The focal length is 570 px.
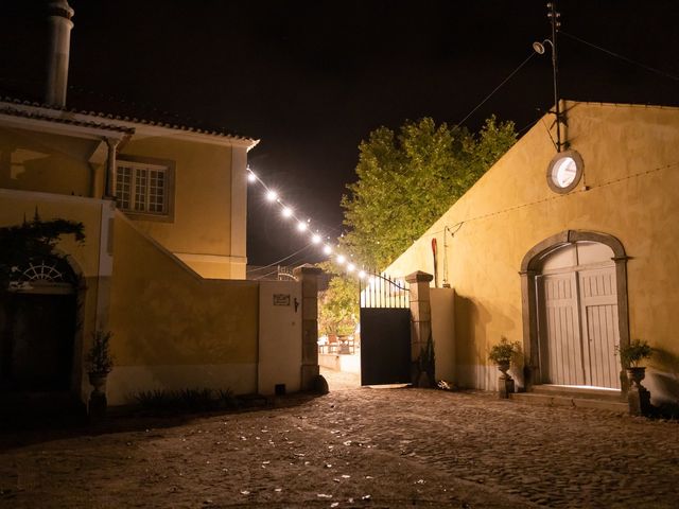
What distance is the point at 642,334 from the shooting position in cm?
946

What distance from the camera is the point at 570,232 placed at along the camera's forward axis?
10.8 metres

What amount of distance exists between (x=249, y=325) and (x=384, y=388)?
3.50 meters

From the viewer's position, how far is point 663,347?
9148 mm

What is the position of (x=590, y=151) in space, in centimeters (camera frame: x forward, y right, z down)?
(1059, 463, -191)

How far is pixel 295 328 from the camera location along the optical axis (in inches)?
464

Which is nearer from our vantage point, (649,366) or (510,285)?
(649,366)

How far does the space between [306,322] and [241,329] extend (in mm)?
1404

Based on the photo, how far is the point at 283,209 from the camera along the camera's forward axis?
1527 centimetres

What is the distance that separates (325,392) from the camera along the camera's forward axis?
1167 centimetres

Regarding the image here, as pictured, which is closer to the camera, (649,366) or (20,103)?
(649,366)

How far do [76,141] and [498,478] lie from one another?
33.4 feet

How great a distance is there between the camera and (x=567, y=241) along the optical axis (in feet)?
35.8

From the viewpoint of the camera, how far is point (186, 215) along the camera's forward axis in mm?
14164

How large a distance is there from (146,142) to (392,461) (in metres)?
10.7

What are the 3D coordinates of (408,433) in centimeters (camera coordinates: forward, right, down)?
(748, 91, 233)

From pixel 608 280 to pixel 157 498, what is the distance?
8.69 metres

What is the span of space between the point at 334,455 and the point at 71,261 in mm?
6151

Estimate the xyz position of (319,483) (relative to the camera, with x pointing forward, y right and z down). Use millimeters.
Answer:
(5023, -172, 2003)

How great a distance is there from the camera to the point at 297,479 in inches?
202

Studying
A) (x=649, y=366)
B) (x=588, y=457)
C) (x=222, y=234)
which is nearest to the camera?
(x=588, y=457)

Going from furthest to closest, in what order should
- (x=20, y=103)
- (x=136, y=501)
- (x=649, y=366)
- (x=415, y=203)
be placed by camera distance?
(x=415, y=203)
(x=20, y=103)
(x=649, y=366)
(x=136, y=501)
